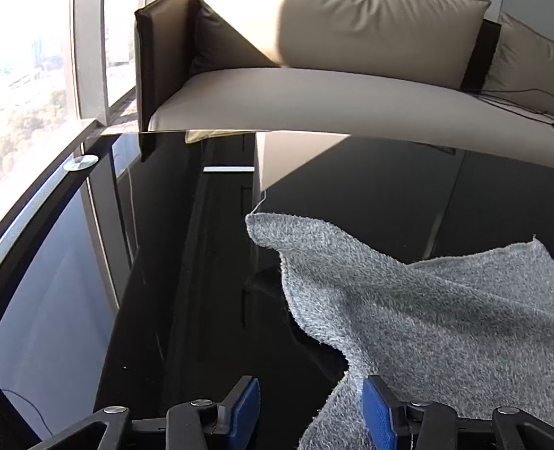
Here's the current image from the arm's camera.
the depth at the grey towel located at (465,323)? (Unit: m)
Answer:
0.206
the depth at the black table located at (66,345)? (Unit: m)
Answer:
0.196
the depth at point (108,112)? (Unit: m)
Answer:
1.990
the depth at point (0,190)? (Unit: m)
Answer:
1.230
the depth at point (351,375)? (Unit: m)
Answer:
0.168
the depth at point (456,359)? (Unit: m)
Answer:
0.187
